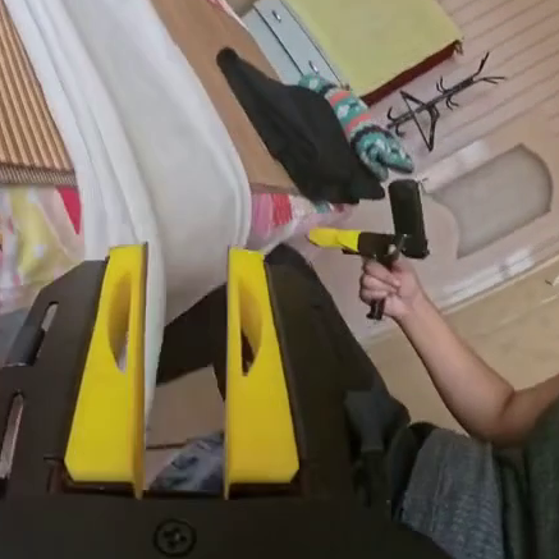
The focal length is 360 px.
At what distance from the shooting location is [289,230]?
0.839 metres

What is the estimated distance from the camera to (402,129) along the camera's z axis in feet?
8.924

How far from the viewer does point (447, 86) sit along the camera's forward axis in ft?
8.412

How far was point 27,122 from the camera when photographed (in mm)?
218

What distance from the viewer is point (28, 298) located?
22.1 centimetres

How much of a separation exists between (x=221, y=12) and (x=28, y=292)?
150.0 cm

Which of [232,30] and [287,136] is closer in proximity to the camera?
[287,136]

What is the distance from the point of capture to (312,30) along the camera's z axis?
7.948 ft

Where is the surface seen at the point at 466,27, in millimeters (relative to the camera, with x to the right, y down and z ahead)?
(1717, -2038, 2447)

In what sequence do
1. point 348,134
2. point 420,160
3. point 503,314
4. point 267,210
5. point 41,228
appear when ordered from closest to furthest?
point 41,228 < point 267,210 < point 348,134 < point 503,314 < point 420,160

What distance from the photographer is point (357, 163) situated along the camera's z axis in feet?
3.723

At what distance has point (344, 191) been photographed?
1.126 m

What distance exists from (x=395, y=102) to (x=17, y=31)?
2.959 metres

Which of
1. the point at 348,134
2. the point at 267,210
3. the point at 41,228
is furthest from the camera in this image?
the point at 348,134

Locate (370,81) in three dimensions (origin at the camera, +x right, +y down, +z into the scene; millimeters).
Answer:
(741, -1446, 2455)

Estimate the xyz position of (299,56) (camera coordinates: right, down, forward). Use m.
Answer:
(0.224, -1.646, 2.416)

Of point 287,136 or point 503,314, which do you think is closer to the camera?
point 287,136

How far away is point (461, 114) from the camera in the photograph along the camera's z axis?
103.82 inches

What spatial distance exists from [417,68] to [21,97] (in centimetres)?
297.0

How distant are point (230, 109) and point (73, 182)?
584mm

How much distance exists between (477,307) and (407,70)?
1.761m

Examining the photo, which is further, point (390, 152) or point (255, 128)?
point (390, 152)

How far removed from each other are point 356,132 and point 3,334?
45.12 inches
